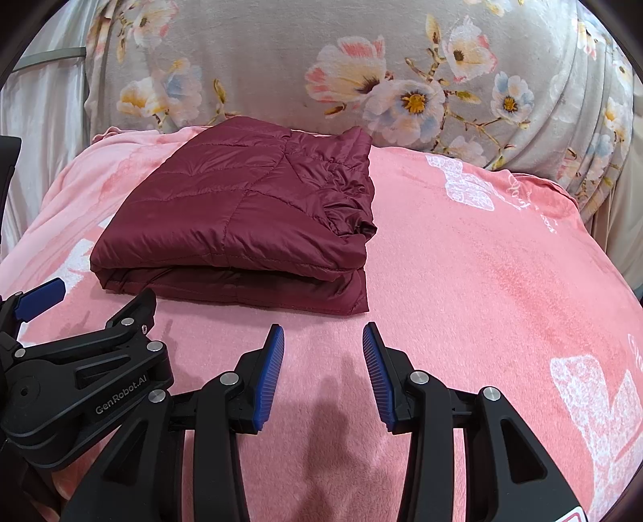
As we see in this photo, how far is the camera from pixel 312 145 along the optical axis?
248 mm

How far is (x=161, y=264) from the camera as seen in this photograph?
0.500 feet

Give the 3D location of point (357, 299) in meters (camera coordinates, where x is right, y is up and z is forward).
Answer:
(0.024, -0.021, 0.174)

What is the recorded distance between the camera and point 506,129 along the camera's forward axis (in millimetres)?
470

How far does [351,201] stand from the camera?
0.191 m

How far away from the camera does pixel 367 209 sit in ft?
0.624

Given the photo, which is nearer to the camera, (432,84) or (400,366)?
(400,366)

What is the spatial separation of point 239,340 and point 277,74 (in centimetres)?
55.4

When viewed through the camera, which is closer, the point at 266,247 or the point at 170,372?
the point at 170,372

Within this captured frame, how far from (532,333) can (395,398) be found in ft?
0.660

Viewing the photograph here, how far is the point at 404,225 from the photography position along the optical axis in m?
0.303

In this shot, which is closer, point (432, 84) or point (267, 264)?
point (267, 264)

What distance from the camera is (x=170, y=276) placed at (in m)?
0.167

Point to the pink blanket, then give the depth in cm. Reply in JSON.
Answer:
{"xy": [502, 281], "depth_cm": 22.5}

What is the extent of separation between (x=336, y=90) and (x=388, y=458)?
2.014 feet

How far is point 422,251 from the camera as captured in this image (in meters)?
0.258

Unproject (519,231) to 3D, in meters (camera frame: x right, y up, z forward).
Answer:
(0.349, 0.067, 0.336)

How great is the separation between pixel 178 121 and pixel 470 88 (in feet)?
2.571
